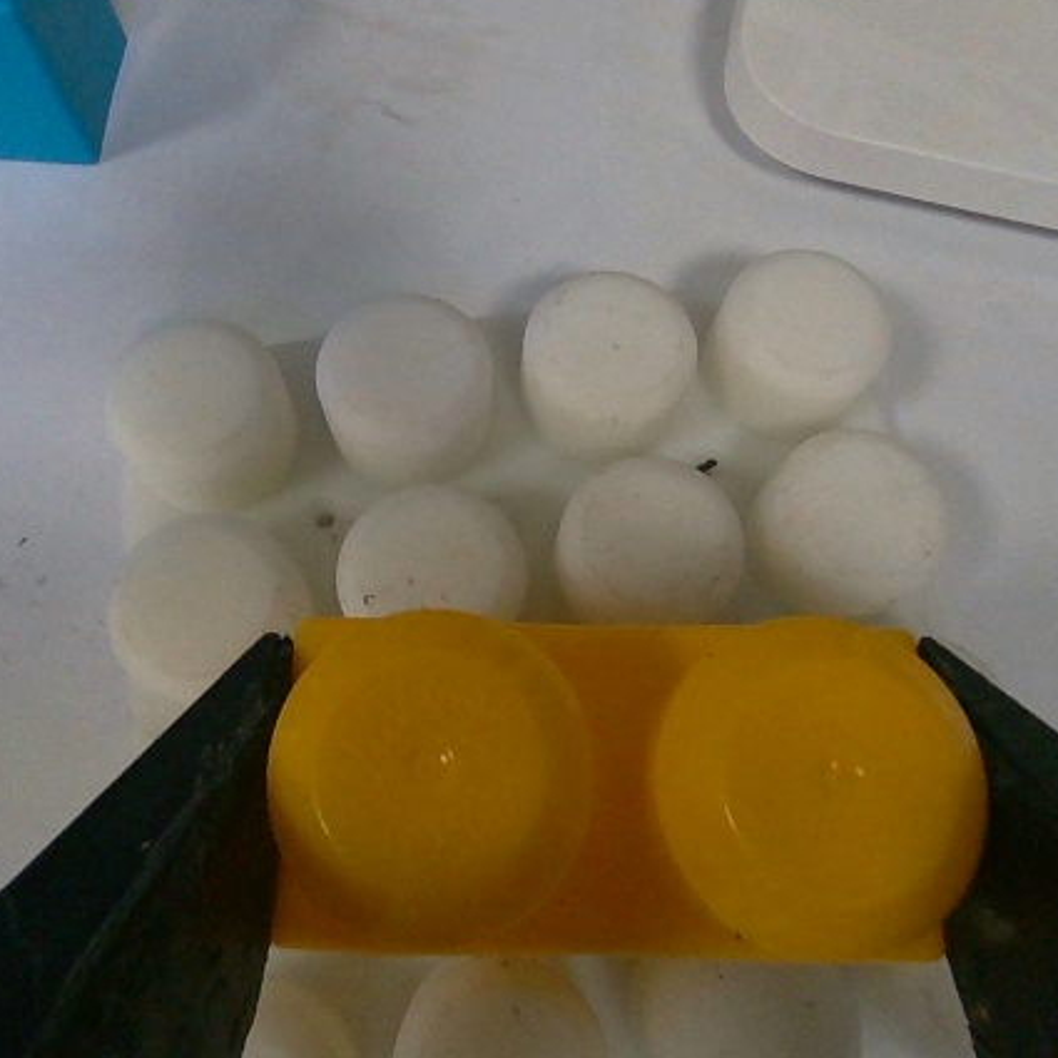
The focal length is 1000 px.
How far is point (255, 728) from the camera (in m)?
0.083
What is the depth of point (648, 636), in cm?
9.2
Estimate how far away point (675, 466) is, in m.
0.148
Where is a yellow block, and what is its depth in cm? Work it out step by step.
Location: (763, 790)
Endpoints: (269, 779), (984, 792)
Size in pixels = sqrt((984 - 269)**2 + (792 - 779)**2) = 715 px
True size ~ 5.6 cm
Distance = focal length * true size / size in pixels = 1000 * 5.6 / 715 = 7.8 cm
